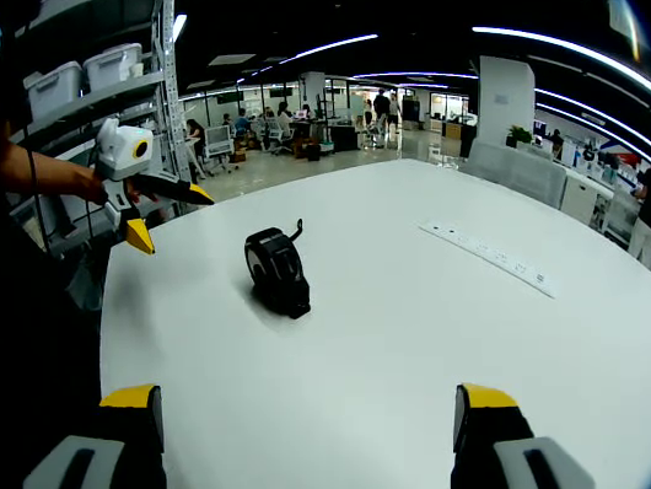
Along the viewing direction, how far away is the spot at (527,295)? Looks like 30 centimeters.
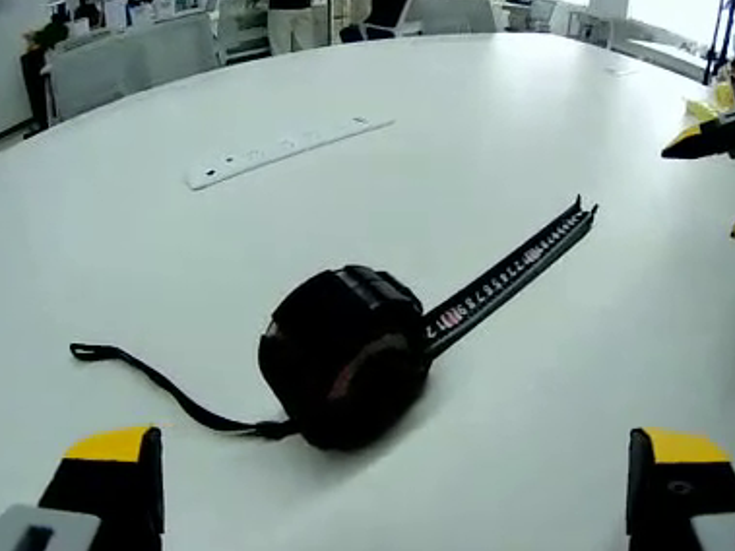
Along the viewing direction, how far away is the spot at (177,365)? Looks like 25 centimeters.
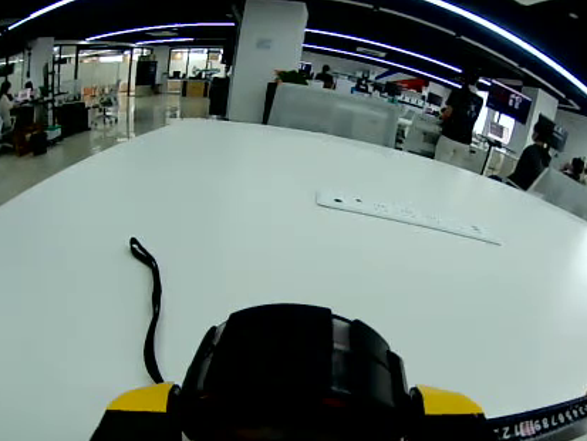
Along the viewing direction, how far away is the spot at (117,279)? Looks like 21 centimeters.
